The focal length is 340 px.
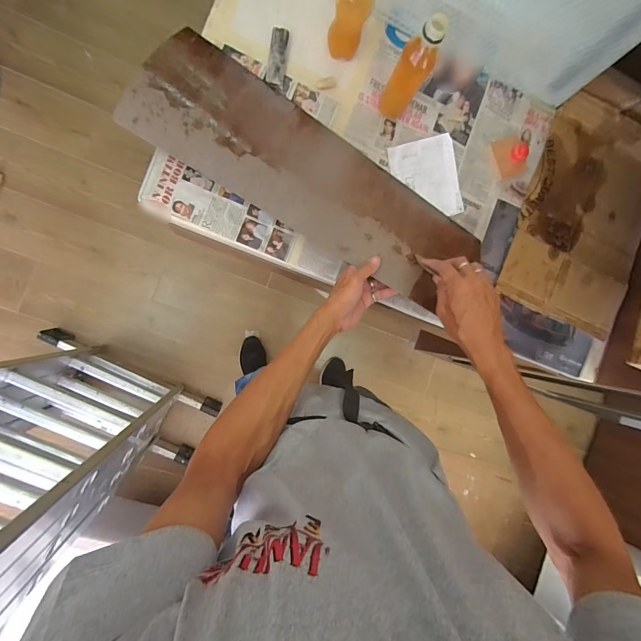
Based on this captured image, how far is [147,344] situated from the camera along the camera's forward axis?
4.263ft

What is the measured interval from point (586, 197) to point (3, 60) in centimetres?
199.9

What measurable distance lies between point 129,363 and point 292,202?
3.437ft

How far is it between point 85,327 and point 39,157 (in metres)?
0.680

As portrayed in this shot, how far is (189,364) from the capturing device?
133.0cm

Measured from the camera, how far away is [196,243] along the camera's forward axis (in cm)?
132.5

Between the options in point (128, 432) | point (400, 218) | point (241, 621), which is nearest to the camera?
point (241, 621)

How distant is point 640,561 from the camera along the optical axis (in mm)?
1329

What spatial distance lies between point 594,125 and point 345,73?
1.680ft

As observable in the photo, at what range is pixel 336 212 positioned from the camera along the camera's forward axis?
1.716 ft

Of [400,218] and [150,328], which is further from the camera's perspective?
[150,328]

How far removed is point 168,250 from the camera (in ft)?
4.402

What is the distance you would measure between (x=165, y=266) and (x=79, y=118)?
2.134 feet

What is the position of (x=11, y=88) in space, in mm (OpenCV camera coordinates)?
(-1187, -892, 1297)

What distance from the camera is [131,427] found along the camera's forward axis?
2.602ft

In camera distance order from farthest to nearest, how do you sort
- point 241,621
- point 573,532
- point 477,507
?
point 477,507 → point 573,532 → point 241,621

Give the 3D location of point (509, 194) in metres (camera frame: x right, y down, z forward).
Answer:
(0.364, -0.243, 0.650)

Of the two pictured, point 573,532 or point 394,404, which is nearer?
point 573,532

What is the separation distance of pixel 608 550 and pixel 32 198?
5.936ft

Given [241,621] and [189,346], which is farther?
[189,346]

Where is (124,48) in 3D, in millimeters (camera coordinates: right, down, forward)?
(-795, -1103, 1373)

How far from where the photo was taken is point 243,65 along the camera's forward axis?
1.868 feet

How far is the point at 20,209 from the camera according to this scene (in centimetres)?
126.9
